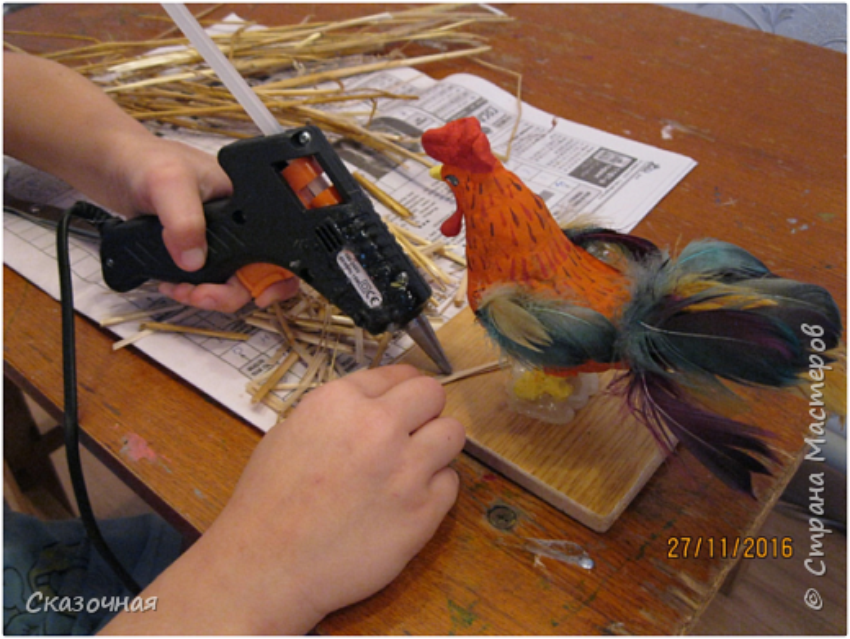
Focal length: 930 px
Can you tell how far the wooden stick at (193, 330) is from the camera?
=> About 46.0 cm.
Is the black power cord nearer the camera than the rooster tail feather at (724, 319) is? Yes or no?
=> No.
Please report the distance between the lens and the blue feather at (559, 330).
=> About 34.2 cm.
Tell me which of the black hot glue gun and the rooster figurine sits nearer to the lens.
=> The rooster figurine.
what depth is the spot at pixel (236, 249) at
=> About 42.3 cm.
